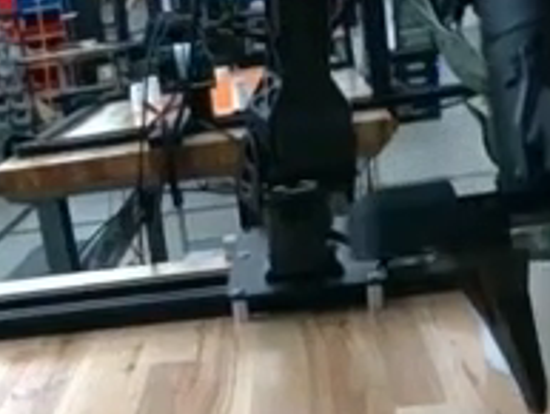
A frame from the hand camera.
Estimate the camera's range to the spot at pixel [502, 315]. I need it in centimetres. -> I'd say 39.5 cm.
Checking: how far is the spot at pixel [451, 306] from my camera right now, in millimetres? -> Maybe 744 mm.
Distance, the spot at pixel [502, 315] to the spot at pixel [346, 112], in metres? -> The distance is about 0.345 m.
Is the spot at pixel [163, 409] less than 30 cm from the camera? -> No
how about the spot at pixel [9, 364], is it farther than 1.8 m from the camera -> No
